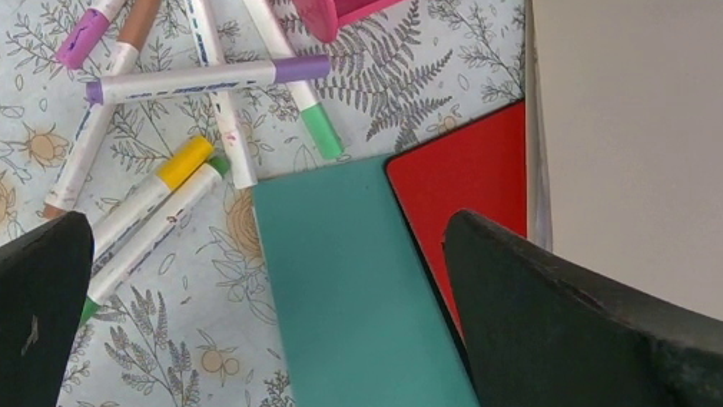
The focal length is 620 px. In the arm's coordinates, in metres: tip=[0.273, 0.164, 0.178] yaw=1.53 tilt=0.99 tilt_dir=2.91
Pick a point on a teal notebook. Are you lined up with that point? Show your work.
Teal notebook: at (360, 327)
Where the gripper would land, going straight down: (180, 214)
Gap right in the image ≈ 0.099 m
Gap up in the image ≈ -0.063 m
Image right, in the arm's axes = (cos(yaw), sin(yaw)) = (cos(1.53), sin(1.53)) = (0.041, 0.999)
Image up, in the arm's axes = (-sin(yaw), cos(yaw)) = (-0.999, 0.041)
Move = gap right × image right + gap up × image up = 0.099 × (0.041, 0.999) + (-0.063) × (-0.999, 0.041) = (0.067, 0.096) m
Target = tip + move = (0.273, 0.164) + (0.067, 0.096) = (0.340, 0.260) m
Length of the move = √(0.067² + 0.096²) = 0.117 m
Lined up (within 0.02 m)? 0.117 ≥ 0.02, so no
